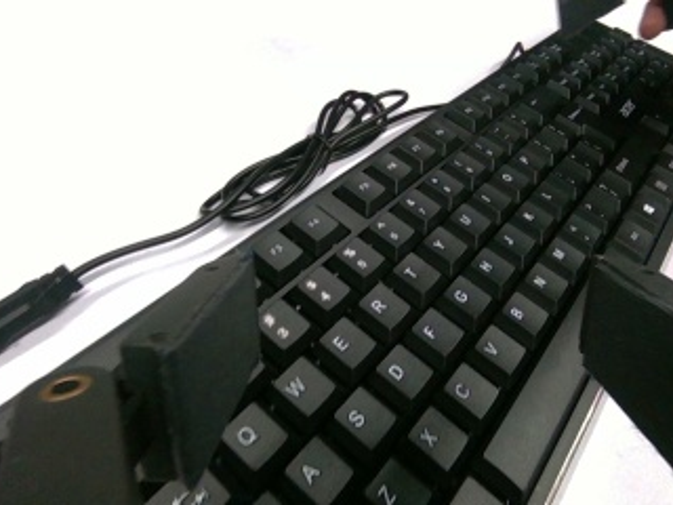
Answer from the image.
If I drew a straight line from the USB plug at (7, 316) to the letter keys at (482, 230), how long would it be (millimetres)? Roughly is fine. Just the number.
Answer: 166
Quick one: depth of the USB plug at (7, 316) (millimetres)? Roughly is fine. Just the number.
Answer: 153
Compare the depth of the point at (533, 375) and the letter keys at (482, 230); which is closer to the camera?
Answer: point at (533, 375)
